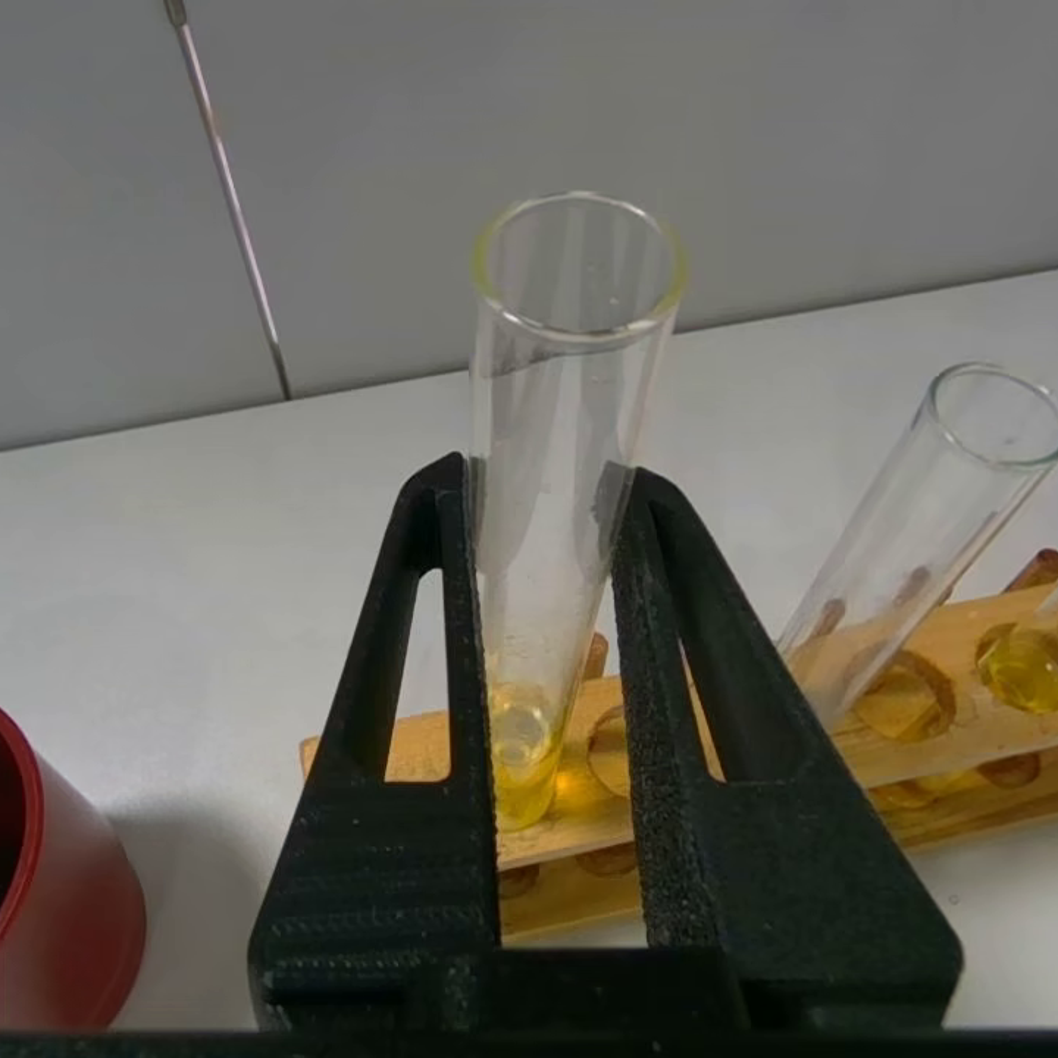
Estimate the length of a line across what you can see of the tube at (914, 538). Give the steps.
Physical size ≈ 1.7 cm
Edge pixels: (863, 496), (958, 575)
Size in pixels = √((958 − 863)² + (575 − 496)²) = 124 px
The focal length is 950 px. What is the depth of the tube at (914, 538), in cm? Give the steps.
Depth = focal length × physical size ÷ size in pixels = 950 × 1.7 ÷ 124 = 13.0 cm
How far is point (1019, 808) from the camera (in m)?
0.27
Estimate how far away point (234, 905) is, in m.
0.28
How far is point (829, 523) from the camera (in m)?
0.34
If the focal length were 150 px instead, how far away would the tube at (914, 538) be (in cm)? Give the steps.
Depth = focal length × physical size ÷ size in pixels = 150 × 1.7 ÷ 124 = 2.1 cm
